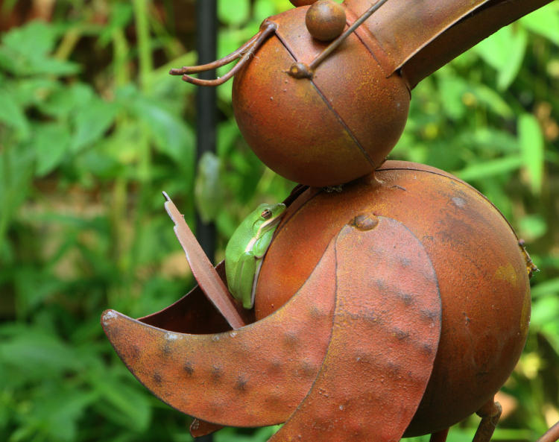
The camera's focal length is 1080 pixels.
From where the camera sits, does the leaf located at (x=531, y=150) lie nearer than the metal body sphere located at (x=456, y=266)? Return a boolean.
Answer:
False
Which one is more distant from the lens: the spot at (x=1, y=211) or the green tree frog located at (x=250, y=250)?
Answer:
The spot at (x=1, y=211) is the more distant one.
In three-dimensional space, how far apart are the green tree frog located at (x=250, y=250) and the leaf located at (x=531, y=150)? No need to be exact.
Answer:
Close to 387 mm.
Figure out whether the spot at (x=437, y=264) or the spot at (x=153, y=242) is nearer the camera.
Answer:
The nearer one is the spot at (x=437, y=264).
